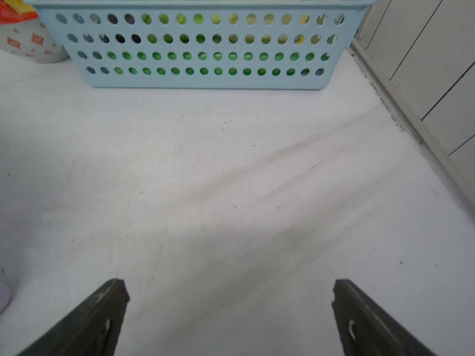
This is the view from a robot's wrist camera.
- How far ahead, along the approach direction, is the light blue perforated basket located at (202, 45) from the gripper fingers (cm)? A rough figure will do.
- About 17 cm, forward only.
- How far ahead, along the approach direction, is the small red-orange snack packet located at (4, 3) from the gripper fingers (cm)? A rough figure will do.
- About 22 cm, forward only.
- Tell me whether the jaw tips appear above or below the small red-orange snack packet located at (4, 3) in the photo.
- The jaw tips appear below the small red-orange snack packet located at (4, 3) in the photo.
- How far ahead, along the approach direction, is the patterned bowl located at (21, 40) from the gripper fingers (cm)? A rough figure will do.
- About 19 cm, forward only.
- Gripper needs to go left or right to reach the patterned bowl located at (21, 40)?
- Left, no doubt.
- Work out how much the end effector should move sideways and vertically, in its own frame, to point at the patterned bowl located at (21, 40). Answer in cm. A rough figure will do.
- It's 22 cm left and 10 cm up.
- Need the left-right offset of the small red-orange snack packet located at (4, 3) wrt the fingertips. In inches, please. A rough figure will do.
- Around 10 in left.
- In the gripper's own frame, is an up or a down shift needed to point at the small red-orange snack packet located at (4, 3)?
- The gripper should go up.
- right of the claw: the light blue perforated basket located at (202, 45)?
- Nope.
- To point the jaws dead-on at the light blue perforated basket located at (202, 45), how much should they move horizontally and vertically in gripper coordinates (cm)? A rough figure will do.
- You'd move 3 cm left and 9 cm up.
